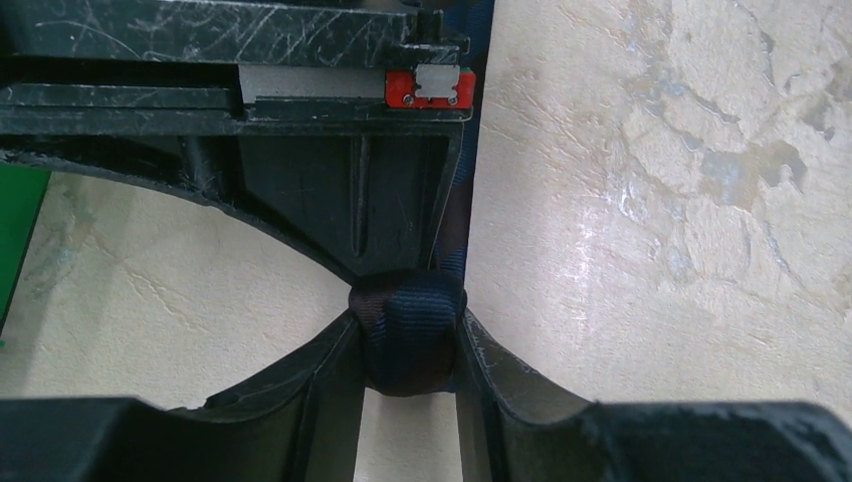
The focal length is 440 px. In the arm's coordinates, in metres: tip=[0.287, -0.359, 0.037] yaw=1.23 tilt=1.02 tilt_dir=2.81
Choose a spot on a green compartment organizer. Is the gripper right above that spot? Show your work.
Green compartment organizer: at (22, 181)
Where the gripper would land: (410, 314)
Gap right in the image ≈ -0.152 m
Gap up in the image ≈ 0.050 m
Image right, in the arm's axes = (cos(yaw), sin(yaw)) = (cos(1.23), sin(1.23)) = (0.334, 0.942)
Image up, in the arm's axes = (-sin(yaw), cos(yaw)) = (-0.942, 0.334)
Move = gap right · image right + gap up · image up = -0.152 · (0.334, 0.942) + 0.050 · (-0.942, 0.334) = (-0.098, -0.126) m
Target = tip + move = (0.287, -0.359) + (-0.098, -0.126) = (0.189, -0.485) m
Distance to move = √((-0.098)² + (-0.126)²) = 0.160 m
Lined up (within 0.02 m)? 0.160 ≥ 0.02, so no
